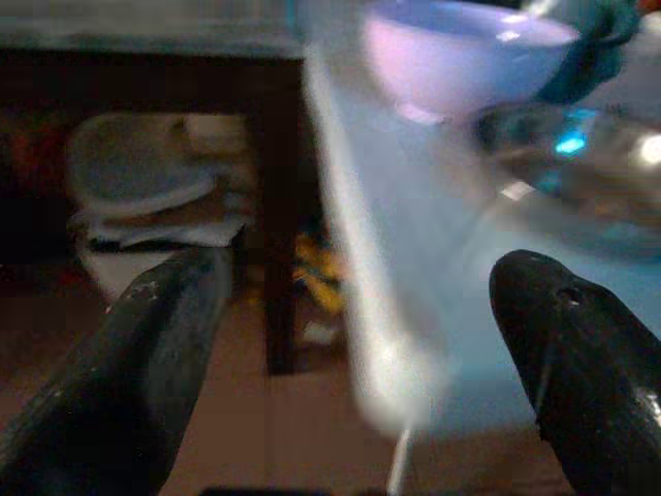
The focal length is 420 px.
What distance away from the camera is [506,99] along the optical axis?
0.860 feet

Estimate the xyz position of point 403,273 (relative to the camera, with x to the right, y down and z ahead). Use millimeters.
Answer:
(29, 11, 178)

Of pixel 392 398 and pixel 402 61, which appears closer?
pixel 392 398

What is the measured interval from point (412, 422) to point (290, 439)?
71.8cm

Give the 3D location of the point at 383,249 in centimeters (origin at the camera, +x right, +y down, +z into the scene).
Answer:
(2.2, 0.1, 19.0)

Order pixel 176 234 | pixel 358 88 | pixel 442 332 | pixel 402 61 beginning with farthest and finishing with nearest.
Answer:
pixel 176 234 → pixel 358 88 → pixel 402 61 → pixel 442 332

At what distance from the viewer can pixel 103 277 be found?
2.894 feet

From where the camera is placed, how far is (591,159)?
25.8 cm

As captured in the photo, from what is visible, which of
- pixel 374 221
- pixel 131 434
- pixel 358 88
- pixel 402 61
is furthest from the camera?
pixel 358 88

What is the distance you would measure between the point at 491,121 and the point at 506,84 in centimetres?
2.8

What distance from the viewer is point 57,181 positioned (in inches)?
37.13

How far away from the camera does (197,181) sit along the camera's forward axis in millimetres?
899

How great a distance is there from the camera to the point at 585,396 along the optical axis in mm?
66

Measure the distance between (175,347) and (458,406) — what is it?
0.117 m

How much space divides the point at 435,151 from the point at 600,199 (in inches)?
3.87

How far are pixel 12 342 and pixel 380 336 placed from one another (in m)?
1.009

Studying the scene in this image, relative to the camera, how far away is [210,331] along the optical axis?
0.091 meters

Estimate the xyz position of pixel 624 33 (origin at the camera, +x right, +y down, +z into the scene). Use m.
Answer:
(0.208, -0.154, 0.298)

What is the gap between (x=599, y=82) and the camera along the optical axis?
1.054ft

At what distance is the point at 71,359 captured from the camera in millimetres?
61

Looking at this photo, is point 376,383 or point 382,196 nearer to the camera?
point 376,383

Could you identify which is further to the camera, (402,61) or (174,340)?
(402,61)

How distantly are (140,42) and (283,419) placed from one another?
0.692m
